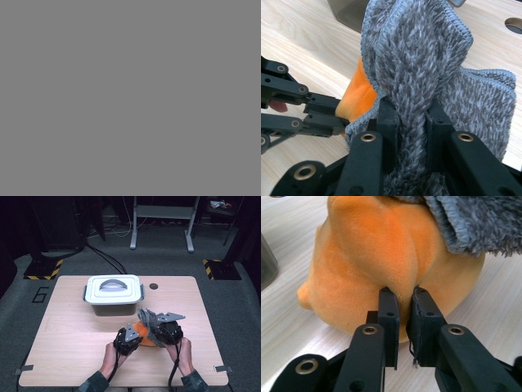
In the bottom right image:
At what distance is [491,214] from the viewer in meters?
0.10

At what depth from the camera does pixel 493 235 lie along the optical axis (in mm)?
97

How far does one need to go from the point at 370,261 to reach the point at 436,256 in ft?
0.14

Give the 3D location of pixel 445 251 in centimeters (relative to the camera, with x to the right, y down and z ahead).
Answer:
(3.3, -2.6, 11.6)

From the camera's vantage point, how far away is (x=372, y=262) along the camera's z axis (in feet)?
0.29

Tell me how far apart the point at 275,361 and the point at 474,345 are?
6.42 inches

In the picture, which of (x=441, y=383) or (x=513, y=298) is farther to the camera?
(x=513, y=298)

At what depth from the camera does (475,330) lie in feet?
0.56

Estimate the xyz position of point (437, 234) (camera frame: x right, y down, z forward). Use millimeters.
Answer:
(27, -35, 110)

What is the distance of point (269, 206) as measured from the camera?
305 mm

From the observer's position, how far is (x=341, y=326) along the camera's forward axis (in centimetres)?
12.1

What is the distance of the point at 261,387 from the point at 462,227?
184 mm

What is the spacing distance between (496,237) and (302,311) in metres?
0.17

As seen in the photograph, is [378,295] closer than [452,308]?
Yes

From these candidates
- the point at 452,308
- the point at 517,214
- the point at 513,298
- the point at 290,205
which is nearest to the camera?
the point at 517,214

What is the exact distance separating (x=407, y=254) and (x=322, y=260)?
4.9 cm

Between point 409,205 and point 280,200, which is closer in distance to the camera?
point 409,205

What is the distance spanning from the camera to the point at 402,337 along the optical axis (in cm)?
10.7

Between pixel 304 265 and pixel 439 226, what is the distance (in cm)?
17.6

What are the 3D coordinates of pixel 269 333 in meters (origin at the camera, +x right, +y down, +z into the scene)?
(-0.116, 0.037, 0.171)

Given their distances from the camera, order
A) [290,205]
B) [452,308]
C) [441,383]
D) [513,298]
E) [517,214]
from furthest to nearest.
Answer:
1. [290,205]
2. [513,298]
3. [452,308]
4. [517,214]
5. [441,383]

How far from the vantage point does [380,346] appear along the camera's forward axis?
63 millimetres

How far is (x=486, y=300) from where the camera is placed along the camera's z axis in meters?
0.19
